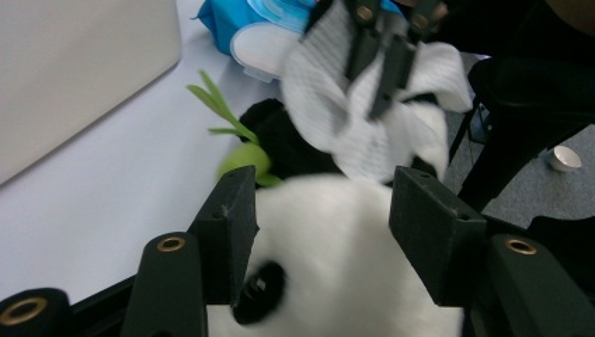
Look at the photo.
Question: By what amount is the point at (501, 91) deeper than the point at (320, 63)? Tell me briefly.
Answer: The point at (501, 91) is farther by 7.6 inches.

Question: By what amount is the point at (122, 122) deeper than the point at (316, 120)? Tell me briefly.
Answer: The point at (122, 122) is farther by 5.5 inches.

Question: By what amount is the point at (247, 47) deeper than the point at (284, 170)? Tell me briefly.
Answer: The point at (247, 47) is farther by 4.9 inches.

